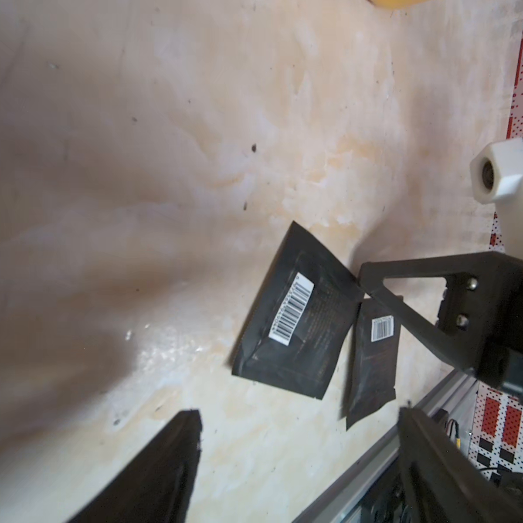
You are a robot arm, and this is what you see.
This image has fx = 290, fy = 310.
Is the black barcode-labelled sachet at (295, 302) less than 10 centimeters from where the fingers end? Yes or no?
yes
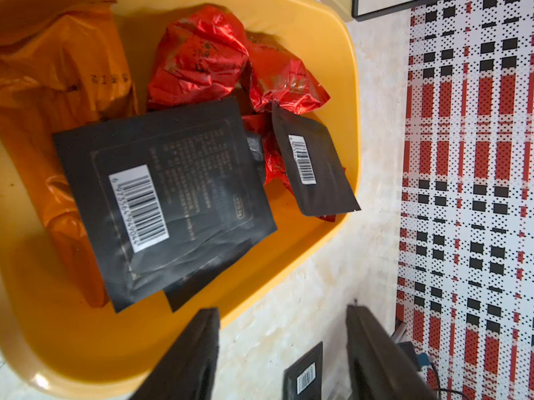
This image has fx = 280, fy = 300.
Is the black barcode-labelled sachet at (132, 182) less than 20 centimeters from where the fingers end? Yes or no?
yes
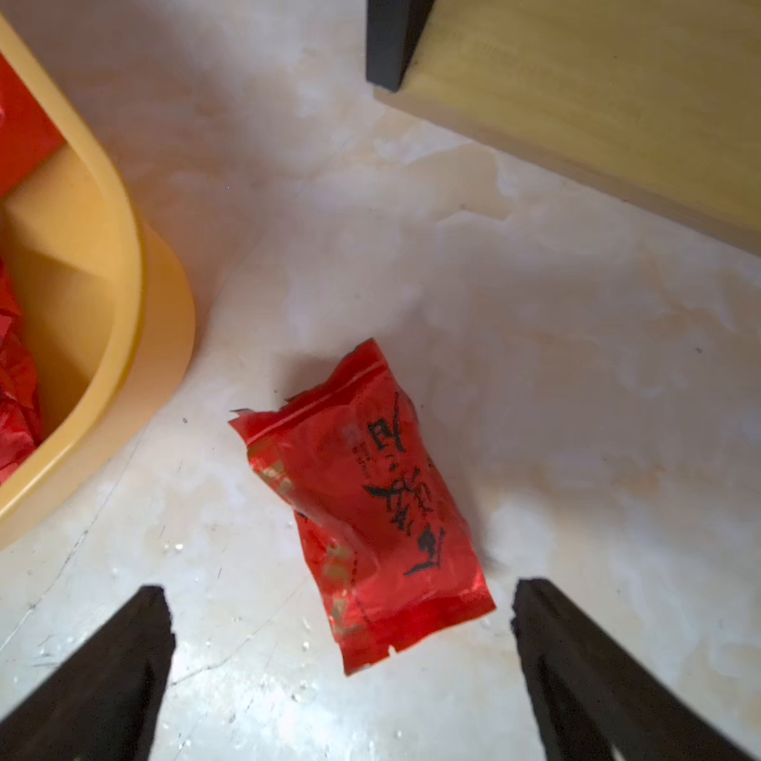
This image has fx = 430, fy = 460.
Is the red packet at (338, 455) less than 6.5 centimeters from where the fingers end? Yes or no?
yes
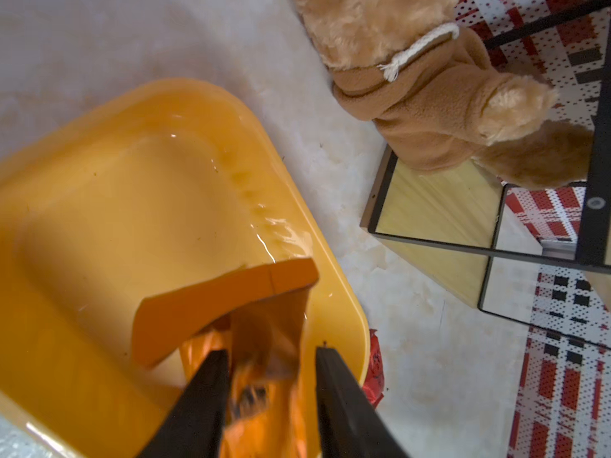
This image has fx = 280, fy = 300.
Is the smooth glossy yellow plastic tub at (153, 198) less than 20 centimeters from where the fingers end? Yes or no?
yes
